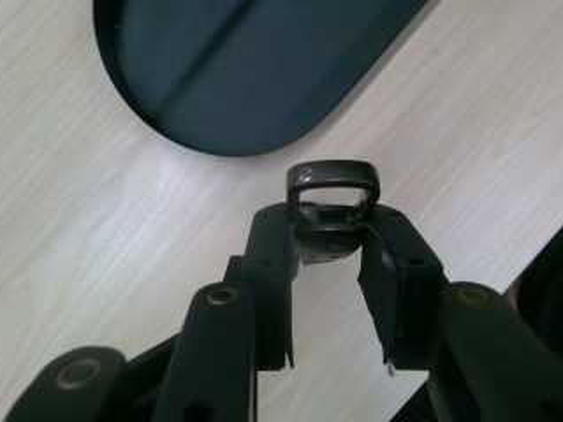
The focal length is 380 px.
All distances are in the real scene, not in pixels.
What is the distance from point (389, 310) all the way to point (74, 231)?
22.9 cm

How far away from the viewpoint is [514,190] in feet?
0.85

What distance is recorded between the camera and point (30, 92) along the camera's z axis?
0.781ft

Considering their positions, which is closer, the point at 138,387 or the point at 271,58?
the point at 138,387

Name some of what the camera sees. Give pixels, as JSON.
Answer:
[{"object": "key fob", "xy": [333, 199]}]

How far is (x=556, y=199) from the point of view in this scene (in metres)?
0.26

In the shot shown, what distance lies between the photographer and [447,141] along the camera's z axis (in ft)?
0.84

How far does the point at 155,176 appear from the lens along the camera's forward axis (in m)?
0.25

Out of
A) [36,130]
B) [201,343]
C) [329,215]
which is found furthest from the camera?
[36,130]

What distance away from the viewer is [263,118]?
0.25 m

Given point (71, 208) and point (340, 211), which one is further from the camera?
point (71, 208)

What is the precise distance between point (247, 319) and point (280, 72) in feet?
0.69

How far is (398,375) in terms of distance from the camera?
26.9 cm

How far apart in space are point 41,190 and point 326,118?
0.19 m

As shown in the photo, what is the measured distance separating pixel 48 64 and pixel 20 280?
139mm

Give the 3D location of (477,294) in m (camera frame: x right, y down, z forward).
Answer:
(0.037, 0.016, 0.072)

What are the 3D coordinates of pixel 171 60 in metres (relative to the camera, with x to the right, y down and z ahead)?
(-0.069, -0.094, 0.240)

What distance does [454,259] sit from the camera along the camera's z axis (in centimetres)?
26.3
